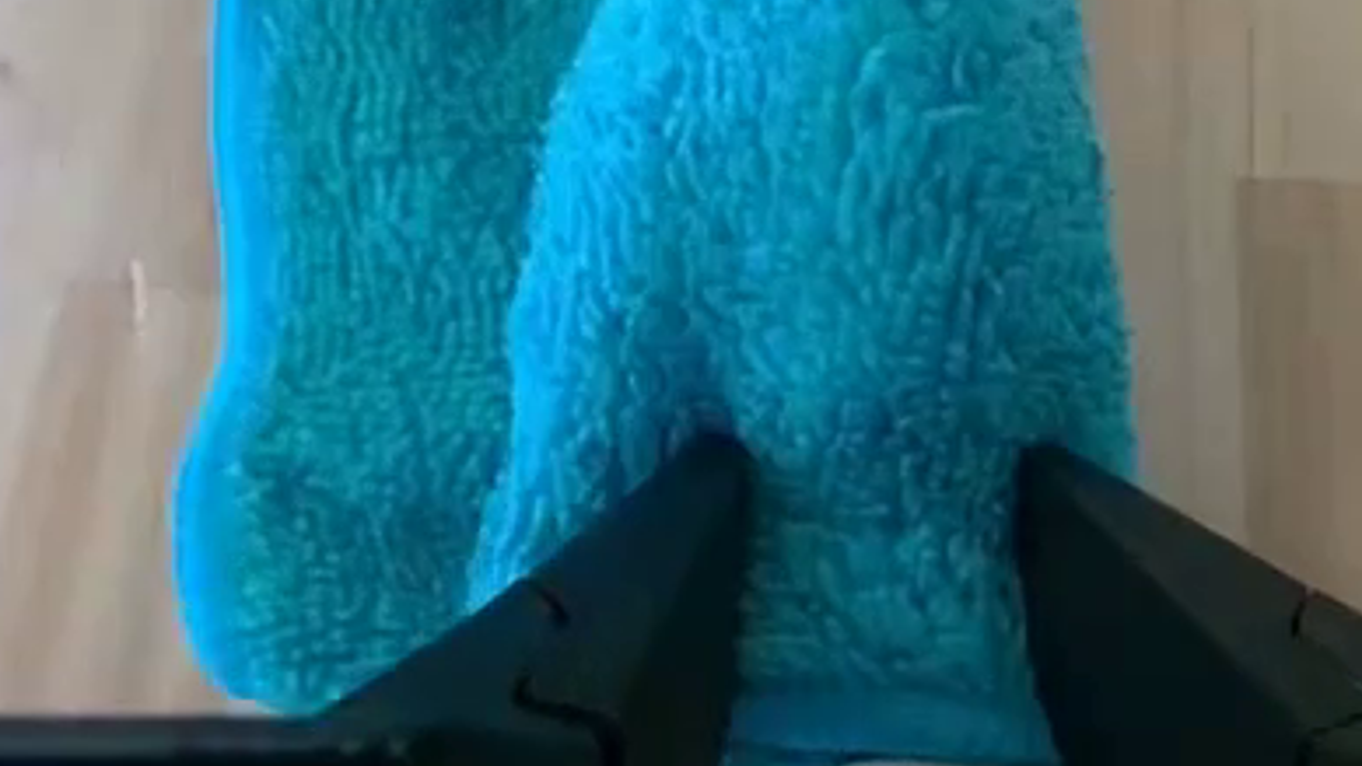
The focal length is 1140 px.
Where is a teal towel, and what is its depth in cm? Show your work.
Location: (659, 152)
Edge pixels: (225, 278), (1115, 278)
Span in the image = 1115 - 225 = 890 px
True span ≈ 9.0 cm
Distance = focal length × true span / span in the image = 1140 × 9.0 / 890 = 11.5 cm
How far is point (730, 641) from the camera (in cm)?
9.2
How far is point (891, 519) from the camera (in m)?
0.101
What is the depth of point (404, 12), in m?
0.126
